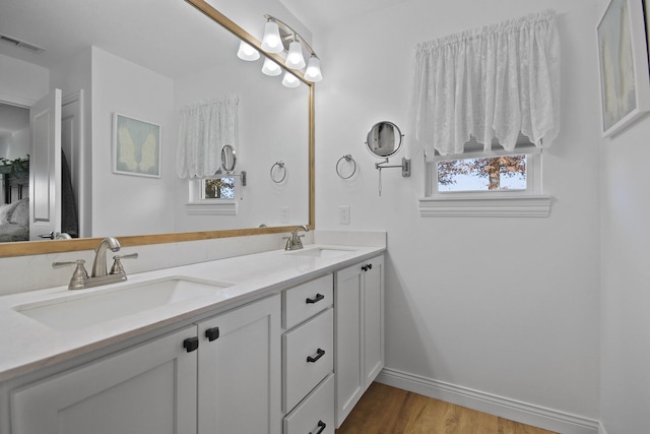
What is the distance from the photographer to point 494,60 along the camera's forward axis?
1.75m

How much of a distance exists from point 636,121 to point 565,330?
109 centimetres

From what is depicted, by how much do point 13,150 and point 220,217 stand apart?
87 centimetres

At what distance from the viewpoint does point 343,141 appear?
2.28 meters

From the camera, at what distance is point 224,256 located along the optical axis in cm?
169

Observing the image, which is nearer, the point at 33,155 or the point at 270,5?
the point at 33,155

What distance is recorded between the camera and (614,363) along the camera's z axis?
1.40m

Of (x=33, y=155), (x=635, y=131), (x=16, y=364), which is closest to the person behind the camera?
(x=16, y=364)

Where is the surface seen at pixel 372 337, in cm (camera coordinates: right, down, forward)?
(28, 72, 191)

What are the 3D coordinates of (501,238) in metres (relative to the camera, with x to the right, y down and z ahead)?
(0.99, 0.12, 1.81)

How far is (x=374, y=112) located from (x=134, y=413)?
2000mm

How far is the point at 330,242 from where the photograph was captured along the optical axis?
2.31m

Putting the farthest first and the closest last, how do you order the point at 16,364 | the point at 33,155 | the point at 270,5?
the point at 270,5
the point at 33,155
the point at 16,364

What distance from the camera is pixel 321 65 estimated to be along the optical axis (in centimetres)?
239

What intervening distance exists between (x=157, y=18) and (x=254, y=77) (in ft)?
2.13

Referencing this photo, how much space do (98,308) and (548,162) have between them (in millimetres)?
2088

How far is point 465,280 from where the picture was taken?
1903 mm

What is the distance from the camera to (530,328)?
175 centimetres

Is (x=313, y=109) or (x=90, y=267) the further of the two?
(x=313, y=109)

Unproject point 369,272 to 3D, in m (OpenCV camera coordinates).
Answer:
(0.26, 0.32, 1.87)

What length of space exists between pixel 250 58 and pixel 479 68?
1309 mm

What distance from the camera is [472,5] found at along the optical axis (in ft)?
6.14

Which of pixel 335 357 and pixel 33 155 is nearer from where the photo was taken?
pixel 33 155
